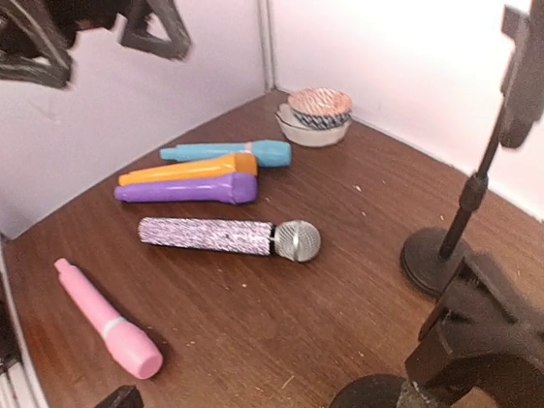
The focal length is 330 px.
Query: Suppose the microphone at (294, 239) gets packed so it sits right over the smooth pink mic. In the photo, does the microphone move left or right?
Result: left
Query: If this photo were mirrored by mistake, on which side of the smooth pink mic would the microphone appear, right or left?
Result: left
